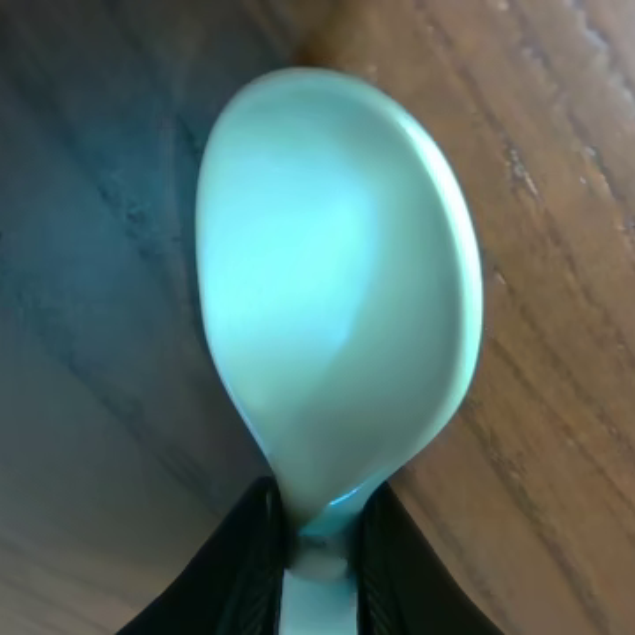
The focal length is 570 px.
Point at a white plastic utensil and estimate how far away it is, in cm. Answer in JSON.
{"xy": [339, 246], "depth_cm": 6.4}
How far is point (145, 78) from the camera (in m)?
0.06
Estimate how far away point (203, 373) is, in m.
0.09
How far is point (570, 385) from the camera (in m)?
0.07
